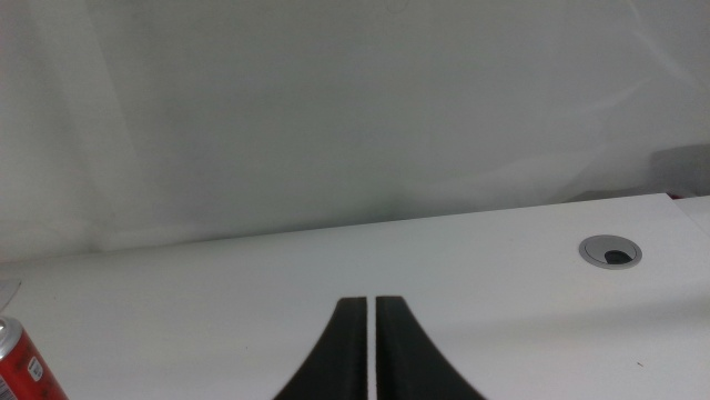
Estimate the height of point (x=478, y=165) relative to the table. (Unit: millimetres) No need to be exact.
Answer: 45 millimetres
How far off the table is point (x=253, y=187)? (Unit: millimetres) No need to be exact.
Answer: 59 millimetres
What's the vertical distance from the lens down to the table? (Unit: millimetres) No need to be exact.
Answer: 318 millimetres
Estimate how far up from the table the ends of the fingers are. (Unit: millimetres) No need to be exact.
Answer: 232 millimetres
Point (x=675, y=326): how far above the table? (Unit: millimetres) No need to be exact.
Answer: 0 millimetres
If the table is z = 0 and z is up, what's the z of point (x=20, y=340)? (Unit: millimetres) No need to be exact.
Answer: 129 millimetres
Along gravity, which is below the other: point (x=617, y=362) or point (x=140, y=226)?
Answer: point (x=617, y=362)
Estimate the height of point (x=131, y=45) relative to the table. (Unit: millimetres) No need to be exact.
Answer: 240 millimetres
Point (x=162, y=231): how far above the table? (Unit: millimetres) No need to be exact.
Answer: 16 millimetres
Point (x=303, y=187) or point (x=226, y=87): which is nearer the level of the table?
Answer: point (x=303, y=187)
